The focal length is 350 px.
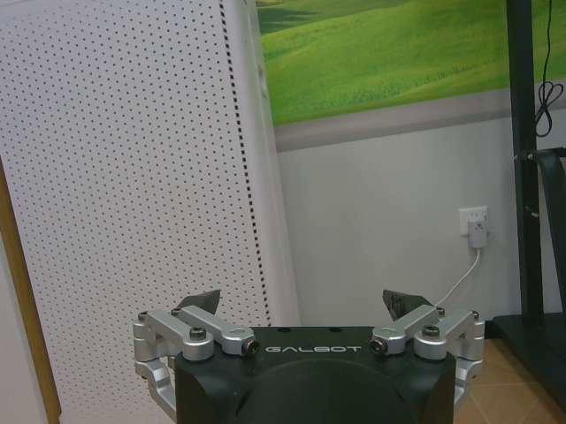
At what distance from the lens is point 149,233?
0.702 m

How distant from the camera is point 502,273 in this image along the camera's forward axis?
1092 mm

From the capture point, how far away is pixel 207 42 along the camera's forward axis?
24.77 inches

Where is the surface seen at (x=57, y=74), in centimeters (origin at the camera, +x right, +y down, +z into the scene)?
(-44.2, -28.2, 67.4)

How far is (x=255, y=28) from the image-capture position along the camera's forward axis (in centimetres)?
81.2

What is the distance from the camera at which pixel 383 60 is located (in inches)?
40.84

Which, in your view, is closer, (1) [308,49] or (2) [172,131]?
(2) [172,131]

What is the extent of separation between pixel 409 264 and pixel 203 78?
84.0 centimetres

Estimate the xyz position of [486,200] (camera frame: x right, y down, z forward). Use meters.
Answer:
(0.623, -0.055, 1.064)

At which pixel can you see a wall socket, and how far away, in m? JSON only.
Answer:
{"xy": [475, 223], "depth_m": 1.047}

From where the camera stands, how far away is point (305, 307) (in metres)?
1.193

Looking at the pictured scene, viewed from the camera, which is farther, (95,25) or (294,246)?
(294,246)

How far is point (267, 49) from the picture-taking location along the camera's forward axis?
1.069 m

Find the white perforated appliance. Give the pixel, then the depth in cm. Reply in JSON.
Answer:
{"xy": [133, 176], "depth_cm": 68.7}

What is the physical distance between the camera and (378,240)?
1.125 metres

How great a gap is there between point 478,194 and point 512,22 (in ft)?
1.527

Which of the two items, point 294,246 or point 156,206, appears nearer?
point 156,206

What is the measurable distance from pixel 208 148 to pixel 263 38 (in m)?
0.590

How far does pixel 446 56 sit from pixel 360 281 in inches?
28.94
